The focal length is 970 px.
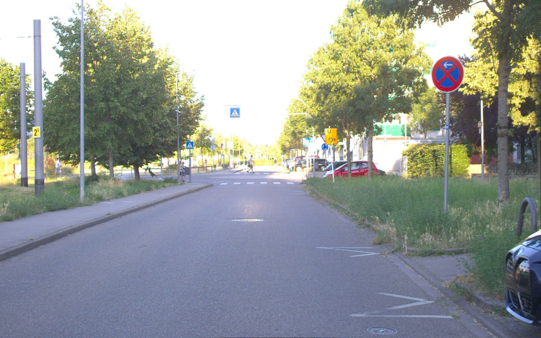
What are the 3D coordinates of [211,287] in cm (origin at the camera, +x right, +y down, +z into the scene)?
(-66, 139, 1112)

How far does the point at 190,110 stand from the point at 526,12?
46875 mm

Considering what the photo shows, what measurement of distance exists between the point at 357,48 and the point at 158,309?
33.0 meters

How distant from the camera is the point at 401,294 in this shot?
10.7m

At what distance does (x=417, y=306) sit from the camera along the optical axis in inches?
390

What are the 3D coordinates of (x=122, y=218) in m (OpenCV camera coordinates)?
(-3.78, 1.35, 25.00)

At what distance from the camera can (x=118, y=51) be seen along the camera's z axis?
4307 centimetres

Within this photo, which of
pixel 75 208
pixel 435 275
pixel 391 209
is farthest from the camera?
pixel 75 208

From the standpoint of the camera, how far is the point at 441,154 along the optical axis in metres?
57.5

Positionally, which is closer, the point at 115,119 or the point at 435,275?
the point at 435,275

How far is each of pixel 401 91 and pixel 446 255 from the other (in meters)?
27.5

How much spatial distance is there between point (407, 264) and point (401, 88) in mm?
27534

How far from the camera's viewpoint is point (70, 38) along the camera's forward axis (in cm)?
4404

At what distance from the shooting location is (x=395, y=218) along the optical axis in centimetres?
1749

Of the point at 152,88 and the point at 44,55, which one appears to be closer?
the point at 44,55

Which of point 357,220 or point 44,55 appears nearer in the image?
point 357,220

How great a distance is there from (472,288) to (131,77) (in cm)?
3507

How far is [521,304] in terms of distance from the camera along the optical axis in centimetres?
781

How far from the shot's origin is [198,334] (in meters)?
8.21

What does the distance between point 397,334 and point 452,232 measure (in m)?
6.80

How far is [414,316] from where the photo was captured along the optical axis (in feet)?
30.8

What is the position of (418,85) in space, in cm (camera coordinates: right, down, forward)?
(654, -346, 4205)

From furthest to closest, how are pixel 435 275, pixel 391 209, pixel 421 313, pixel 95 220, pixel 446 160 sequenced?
pixel 446 160, pixel 95 220, pixel 391 209, pixel 435 275, pixel 421 313
